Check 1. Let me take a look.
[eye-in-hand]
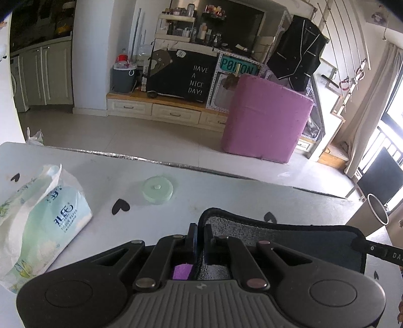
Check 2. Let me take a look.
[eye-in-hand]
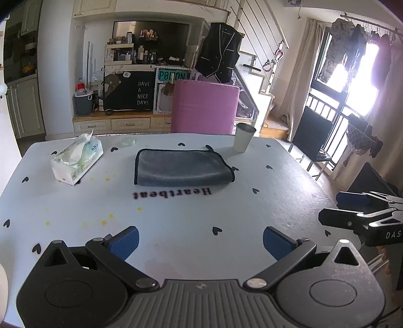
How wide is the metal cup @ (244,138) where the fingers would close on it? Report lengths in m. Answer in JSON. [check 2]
{"value_m": 0.067}
